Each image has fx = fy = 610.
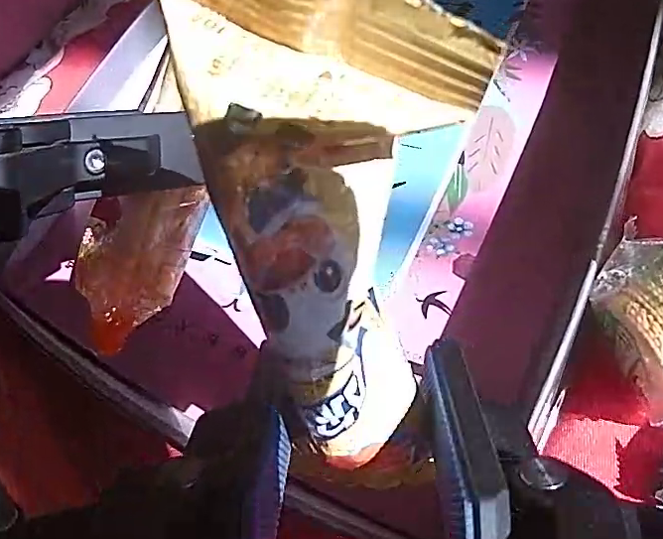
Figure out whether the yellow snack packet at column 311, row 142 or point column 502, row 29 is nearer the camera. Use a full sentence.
Of the yellow snack packet at column 311, row 142 and point column 502, row 29, the one nearer the lens is the yellow snack packet at column 311, row 142.
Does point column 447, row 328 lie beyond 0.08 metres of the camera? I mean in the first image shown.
yes
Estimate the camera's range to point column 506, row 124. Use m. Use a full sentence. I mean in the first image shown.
The distance from the camera to point column 506, row 124 is 0.196 metres.
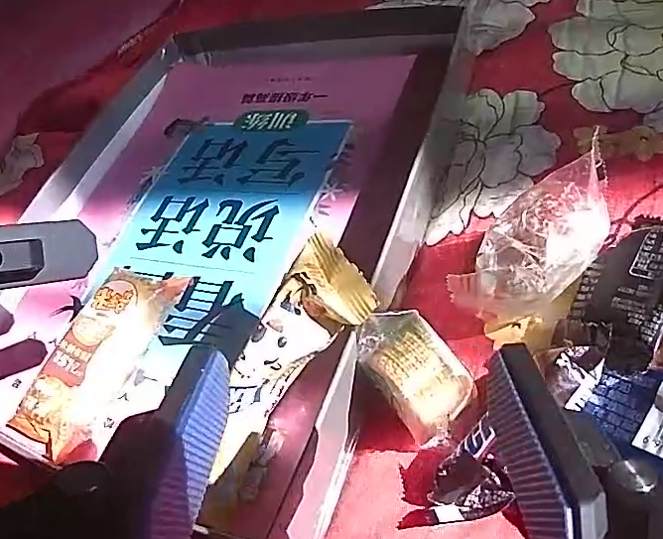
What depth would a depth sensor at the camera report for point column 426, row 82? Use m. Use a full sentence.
The distance between the camera and point column 426, row 82 comes out to 0.328 metres.
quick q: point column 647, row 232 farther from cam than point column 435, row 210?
no
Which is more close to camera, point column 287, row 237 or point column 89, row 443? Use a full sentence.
Point column 287, row 237 and point column 89, row 443 differ in depth, and the closer of them is point column 89, row 443.
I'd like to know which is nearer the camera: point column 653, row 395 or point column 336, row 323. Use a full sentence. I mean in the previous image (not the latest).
Looking at point column 653, row 395 and point column 336, row 323, what sits nearer the lens is point column 336, row 323.
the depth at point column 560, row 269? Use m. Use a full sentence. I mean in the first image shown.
The depth of point column 560, row 269 is 0.168 metres.
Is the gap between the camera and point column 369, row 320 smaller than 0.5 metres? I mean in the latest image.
yes
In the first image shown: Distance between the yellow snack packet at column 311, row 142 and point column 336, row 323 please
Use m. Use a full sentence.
A straight line from the yellow snack packet at column 311, row 142 to point column 336, row 323 would be 0.026 metres long.
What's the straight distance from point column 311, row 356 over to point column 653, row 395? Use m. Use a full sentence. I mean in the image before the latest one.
Going straight from point column 311, row 356 to point column 653, row 395 covers 0.088 metres.
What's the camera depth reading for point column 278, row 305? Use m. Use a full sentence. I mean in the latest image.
Relative to the camera, point column 278, row 305 sits at a depth of 0.201 metres.
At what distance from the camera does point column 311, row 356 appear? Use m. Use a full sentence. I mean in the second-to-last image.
The camera sees point column 311, row 356 at a depth of 0.091 metres.
